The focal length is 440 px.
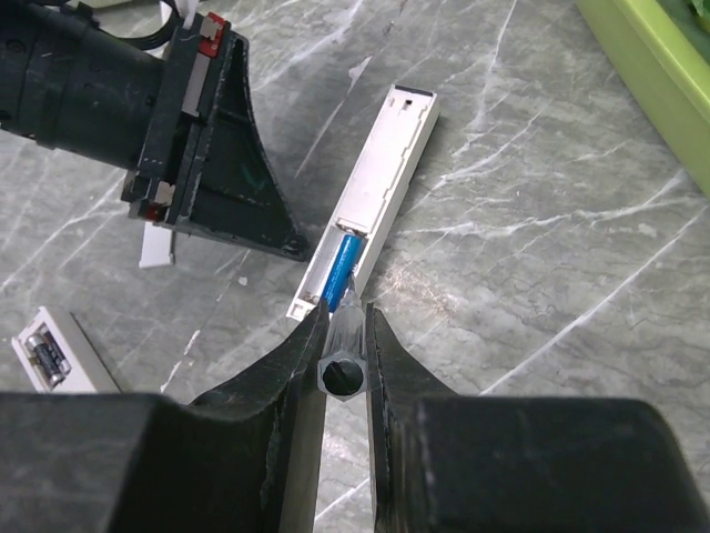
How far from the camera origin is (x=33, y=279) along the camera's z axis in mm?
339

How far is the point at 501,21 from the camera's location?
0.904 ft

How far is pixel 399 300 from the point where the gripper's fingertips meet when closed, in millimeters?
101

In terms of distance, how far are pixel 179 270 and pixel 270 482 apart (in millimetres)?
264

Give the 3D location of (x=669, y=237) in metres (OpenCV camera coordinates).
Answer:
(0.152, -0.013, 0.214)

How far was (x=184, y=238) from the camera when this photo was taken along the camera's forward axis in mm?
304

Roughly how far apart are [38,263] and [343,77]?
0.279m

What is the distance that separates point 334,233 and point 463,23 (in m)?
0.165

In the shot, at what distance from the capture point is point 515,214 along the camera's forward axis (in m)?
0.240

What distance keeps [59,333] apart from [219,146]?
0.599 ft

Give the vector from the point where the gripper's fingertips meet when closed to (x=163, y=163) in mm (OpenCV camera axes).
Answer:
(-81, -62, 38)

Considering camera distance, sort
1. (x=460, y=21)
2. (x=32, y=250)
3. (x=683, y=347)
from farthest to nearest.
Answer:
(x=32, y=250) > (x=460, y=21) > (x=683, y=347)

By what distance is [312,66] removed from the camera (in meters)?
0.312

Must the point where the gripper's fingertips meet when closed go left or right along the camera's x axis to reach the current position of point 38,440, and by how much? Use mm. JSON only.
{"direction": "left", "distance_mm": 19}

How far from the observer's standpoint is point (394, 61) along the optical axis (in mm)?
292

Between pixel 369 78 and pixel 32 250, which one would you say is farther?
pixel 32 250

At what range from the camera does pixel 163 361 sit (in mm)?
282

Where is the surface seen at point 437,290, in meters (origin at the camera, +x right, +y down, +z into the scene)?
(0.041, 0.015, 0.242)

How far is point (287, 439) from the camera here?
6.8 cm

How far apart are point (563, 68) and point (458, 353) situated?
0.178m

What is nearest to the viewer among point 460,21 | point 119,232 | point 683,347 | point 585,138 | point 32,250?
point 683,347

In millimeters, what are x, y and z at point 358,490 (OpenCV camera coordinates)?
(-2, 118, 226)

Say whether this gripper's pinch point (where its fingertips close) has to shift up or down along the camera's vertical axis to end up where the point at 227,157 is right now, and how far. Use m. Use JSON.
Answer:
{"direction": "up", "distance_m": 0.072}

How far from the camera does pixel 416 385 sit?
0.083m

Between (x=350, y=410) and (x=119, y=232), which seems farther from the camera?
(x=119, y=232)

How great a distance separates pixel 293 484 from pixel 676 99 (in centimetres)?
20.5
